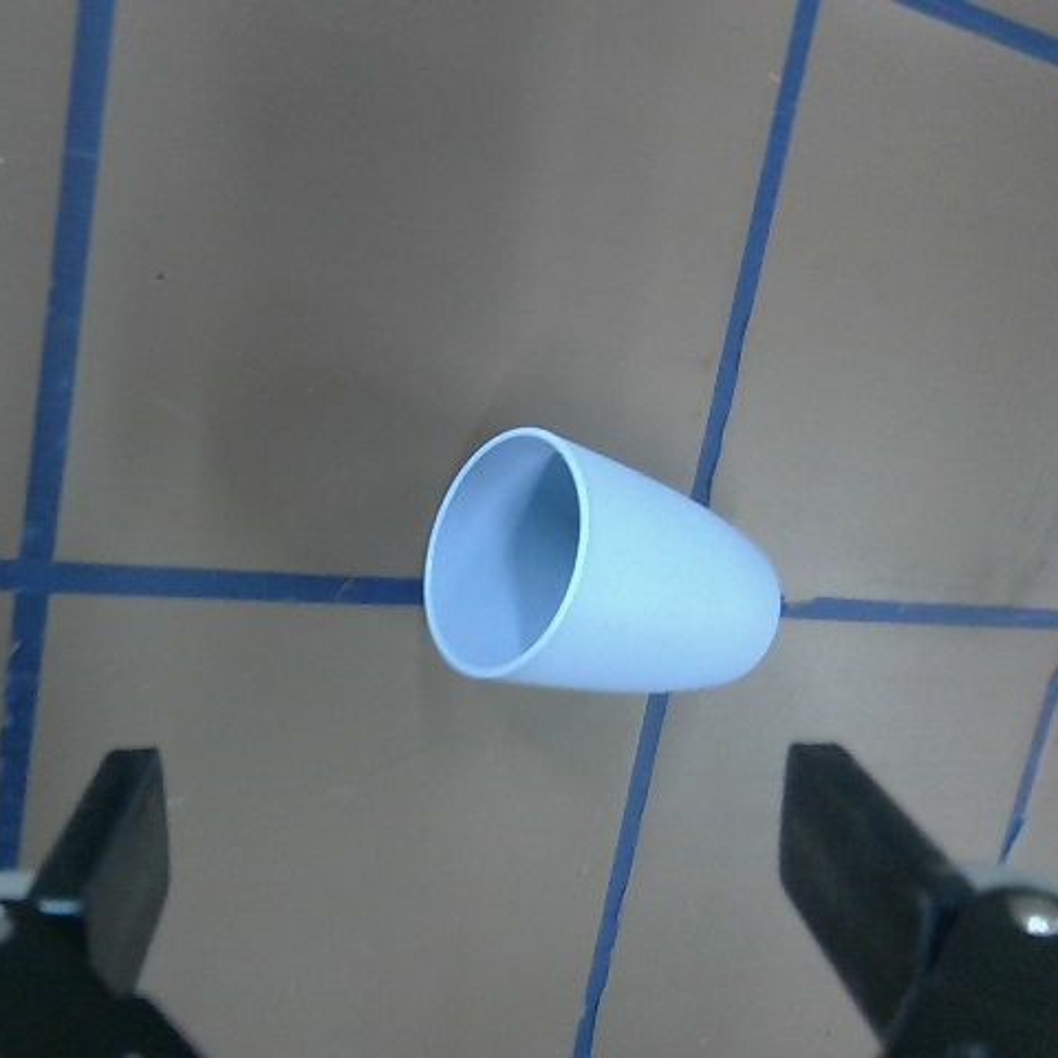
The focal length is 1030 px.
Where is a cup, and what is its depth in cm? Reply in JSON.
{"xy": [578, 574], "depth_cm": 29.4}
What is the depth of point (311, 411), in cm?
33.5
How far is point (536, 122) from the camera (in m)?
0.34
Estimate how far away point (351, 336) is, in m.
0.34
